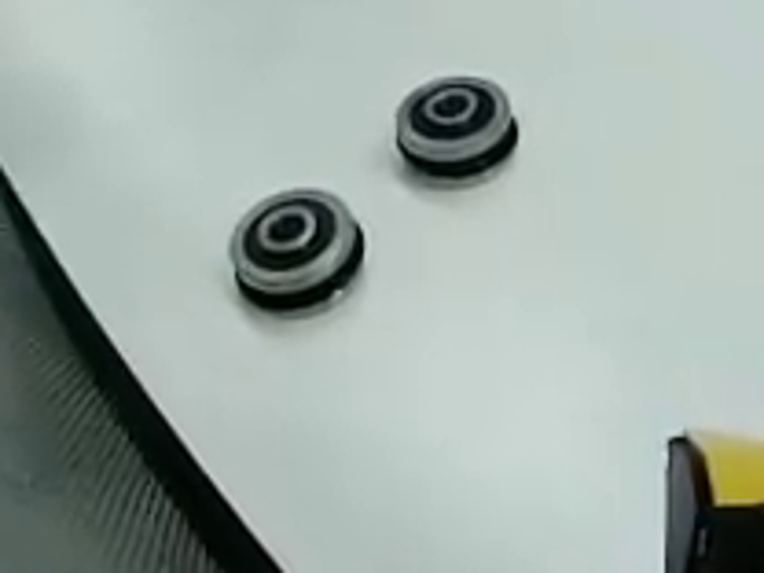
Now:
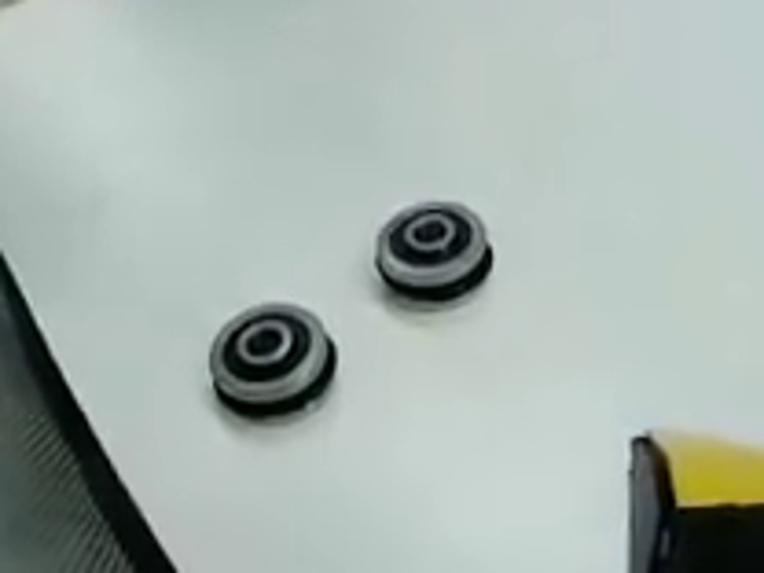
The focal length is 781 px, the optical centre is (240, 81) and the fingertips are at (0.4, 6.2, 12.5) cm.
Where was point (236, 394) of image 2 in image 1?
[259, 286]
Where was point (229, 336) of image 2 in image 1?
[250, 224]
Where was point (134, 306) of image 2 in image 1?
[146, 223]
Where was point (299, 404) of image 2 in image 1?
[325, 293]
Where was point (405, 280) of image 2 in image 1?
[427, 156]
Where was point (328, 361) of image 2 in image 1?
[355, 247]
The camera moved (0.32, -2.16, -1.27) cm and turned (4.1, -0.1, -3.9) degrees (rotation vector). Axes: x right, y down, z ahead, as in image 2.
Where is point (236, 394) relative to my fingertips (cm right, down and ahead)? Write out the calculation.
In image 1: (259, 286)
Lens distortion: too large to triangulate
Estimated depth ≈ 24.6 cm
Right of the camera ≈ -0.1 cm
Down from the camera ≈ 10.5 cm
Offset = (right, down, depth) − fingertips = (-0.1, 10.5, 24.6) − (0.4, 6.2, 12.5) = (-0.5, 4.3, 12.1) cm
Is that point where the fingertips would close? no
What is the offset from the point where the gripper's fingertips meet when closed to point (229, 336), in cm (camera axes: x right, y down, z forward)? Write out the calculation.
In image 1: (250, 224)
Lens distortion: too large to triangulate
Estimated depth ≈ 26.5 cm
Right of the camera ≈ -0.4 cm
Down from the camera ≈ 9.0 cm
Offset = (right, down, depth) − fingertips = (-0.4, 9.0, 26.5) − (0.4, 6.2, 12.5) = (-0.8, 2.8, 14.0) cm
Is that point where the fingertips would close? no
